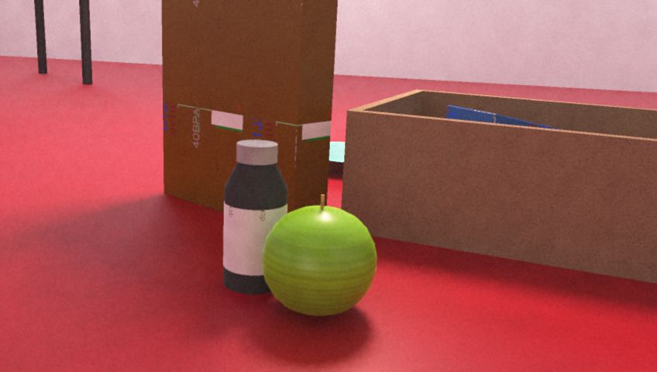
The camera sees the point at 171,241 at a depth of 559 mm.
The point at 171,241 and the bottle at 251,214 sit about 149 mm from each other.
Between the point at 352,129 and the bottle at 251,214, the greater distance from the camera belongs to the point at 352,129.
